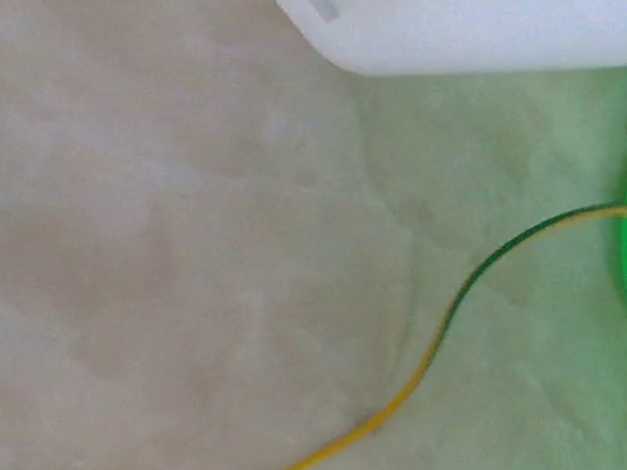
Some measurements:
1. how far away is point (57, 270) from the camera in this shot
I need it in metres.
0.095 m
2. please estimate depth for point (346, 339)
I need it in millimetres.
122 mm
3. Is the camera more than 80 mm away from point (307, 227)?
Yes
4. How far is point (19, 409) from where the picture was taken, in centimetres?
9.0 cm
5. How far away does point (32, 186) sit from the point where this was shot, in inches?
3.7 in
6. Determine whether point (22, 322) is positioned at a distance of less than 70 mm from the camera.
No
